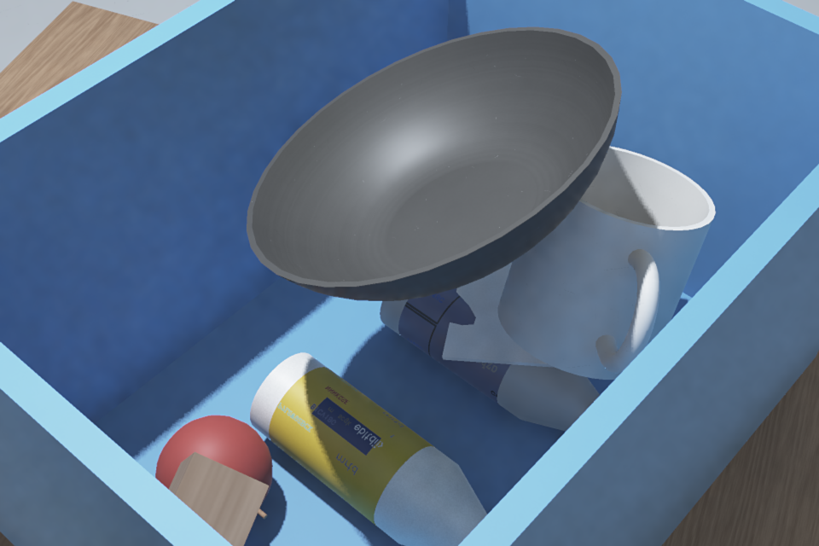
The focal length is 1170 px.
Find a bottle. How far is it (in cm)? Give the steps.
Location: (365, 455)
Edges: (338, 494), (397, 420)
Apparent span = sqrt((397 - 338)**2 + (494 - 420)**2) = 95 px
True span ~ 4.9 cm
Distance = focal length * true span / apparent span = 1170 * 4.9 / 95 = 60.3 cm
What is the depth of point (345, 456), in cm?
60.6
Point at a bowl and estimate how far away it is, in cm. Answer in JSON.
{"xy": [438, 165], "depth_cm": 60.0}
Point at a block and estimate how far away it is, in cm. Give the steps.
Location: (219, 496)
Edges: (173, 480), (255, 517)
Apparent span = sqrt((255 - 173)**2 + (517 - 480)**2) = 90 px
True span ~ 4.2 cm
Distance = focal length * true span / apparent span = 1170 * 4.2 / 90 = 54.6 cm
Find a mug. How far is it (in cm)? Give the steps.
Location: (605, 266)
Edges: (535, 357), (687, 177)
Apparent span = sqrt((687 - 535)**2 + (357 - 177)**2) = 236 px
True span ~ 12.1 cm
Distance = focal length * true span / apparent span = 1170 * 12.1 / 236 = 60.0 cm
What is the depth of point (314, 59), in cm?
65.5
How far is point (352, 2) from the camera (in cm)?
65.5
